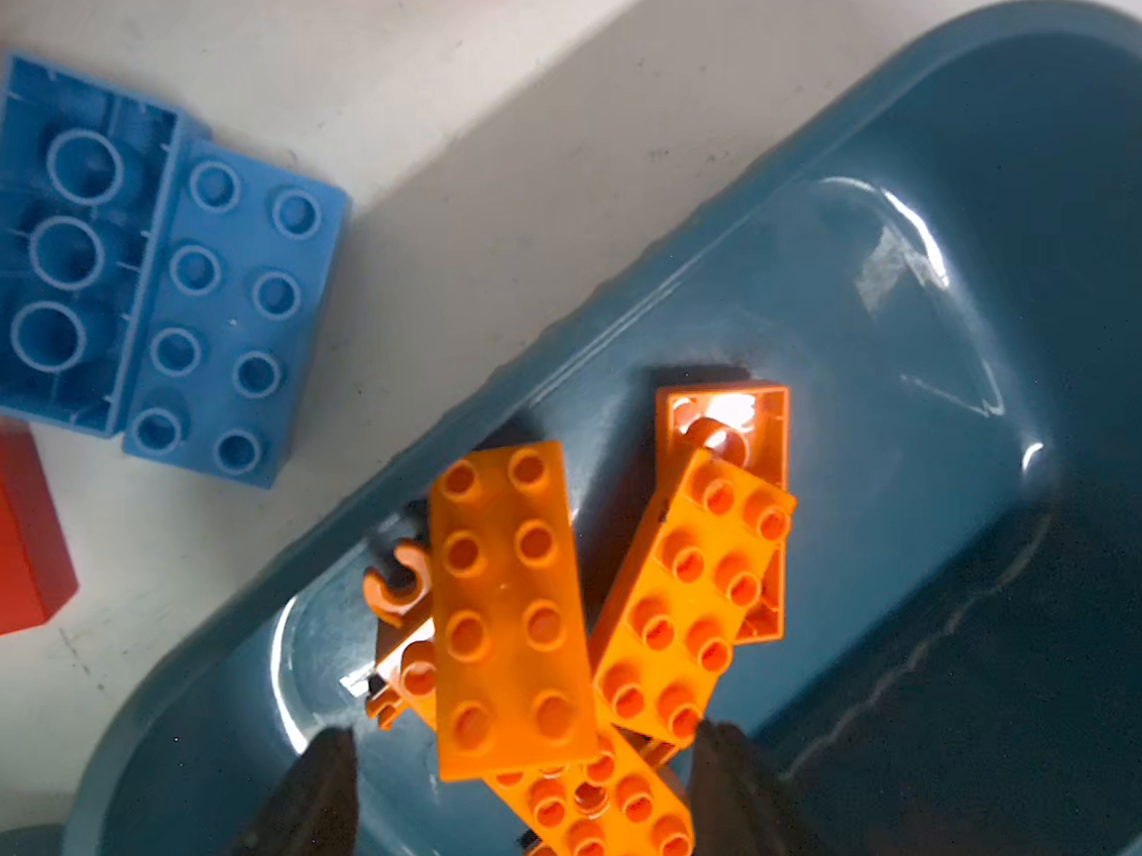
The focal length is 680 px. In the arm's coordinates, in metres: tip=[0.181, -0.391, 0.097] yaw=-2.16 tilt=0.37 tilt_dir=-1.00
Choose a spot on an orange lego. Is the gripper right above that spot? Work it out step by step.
Orange lego: pixel (508, 610)
Going straight down, the gripper lands at: (490, 611)
Offset right in the picture ≈ 0.004 m
Offset up in the picture ≈ 0.000 m
Picture right, in the arm's axes = (cos(yaw), sin(yaw)) = (cos(-2.16), sin(-2.16)) = (-0.556, -0.831)
Picture up, in the arm's axes = (-sin(yaw), cos(yaw)) = (0.831, -0.556)
Move = offset right * picture right + offset up * picture up = 0.004 * (-0.556, -0.831) + 0.000 * (0.831, -0.556) = (-0.002, -0.003) m
Goal = tip + move = (0.181, -0.391) + (-0.002, -0.003) = (0.179, -0.394) m
Distance to move = sqrt((-0.002)^2 + (-0.003)^2) = 0.004 m
Lined up (within 0.02 m)? 0.004 < 0.02, so yes
